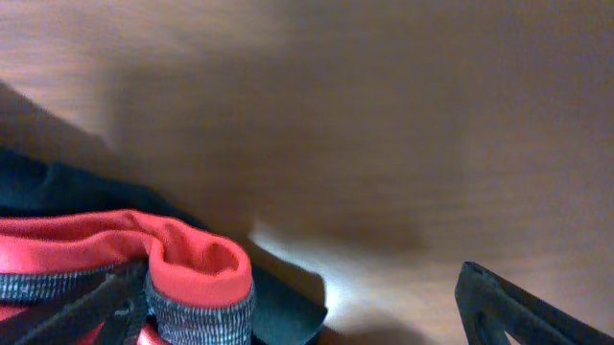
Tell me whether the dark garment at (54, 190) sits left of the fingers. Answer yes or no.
Yes.

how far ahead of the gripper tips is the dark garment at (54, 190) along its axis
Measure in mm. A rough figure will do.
About 10 millimeters.

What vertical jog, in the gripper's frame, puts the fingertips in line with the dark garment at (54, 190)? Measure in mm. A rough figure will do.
Up 27 millimeters.

